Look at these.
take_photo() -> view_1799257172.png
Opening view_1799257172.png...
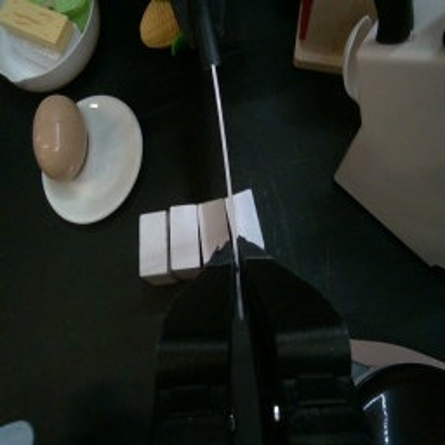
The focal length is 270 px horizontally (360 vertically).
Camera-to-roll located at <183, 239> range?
0.213 m.
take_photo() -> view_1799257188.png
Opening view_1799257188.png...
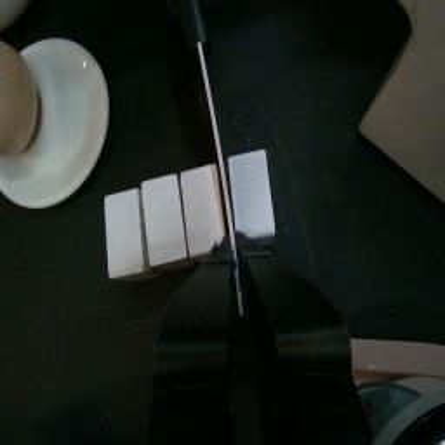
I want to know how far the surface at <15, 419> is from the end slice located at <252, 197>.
0.205 m.
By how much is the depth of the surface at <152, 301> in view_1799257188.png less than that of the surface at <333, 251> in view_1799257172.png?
0.037 m.
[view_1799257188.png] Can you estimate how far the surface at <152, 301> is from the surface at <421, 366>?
0.167 m.
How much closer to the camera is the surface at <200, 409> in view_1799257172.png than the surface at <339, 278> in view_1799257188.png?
0.108 m.
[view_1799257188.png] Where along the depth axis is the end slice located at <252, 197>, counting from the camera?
0.155 m.
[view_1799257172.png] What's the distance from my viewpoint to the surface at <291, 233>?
0.238 m.
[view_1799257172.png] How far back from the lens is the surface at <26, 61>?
0.306 m.
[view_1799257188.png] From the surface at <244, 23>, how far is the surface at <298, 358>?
0.202 m.
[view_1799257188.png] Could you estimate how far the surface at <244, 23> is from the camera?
0.213 m.
